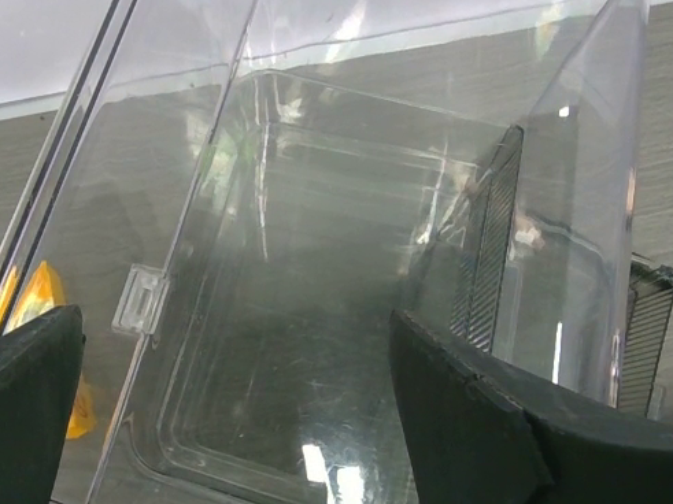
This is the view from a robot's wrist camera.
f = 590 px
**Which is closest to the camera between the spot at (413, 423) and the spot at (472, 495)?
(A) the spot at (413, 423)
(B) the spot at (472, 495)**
(B)

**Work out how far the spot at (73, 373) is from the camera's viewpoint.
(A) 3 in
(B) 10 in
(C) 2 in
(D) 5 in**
(D)

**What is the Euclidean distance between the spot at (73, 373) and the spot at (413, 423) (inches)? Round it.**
3 in

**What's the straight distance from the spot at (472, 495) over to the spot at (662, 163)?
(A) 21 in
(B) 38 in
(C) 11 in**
(A)

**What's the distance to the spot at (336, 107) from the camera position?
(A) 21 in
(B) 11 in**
(A)

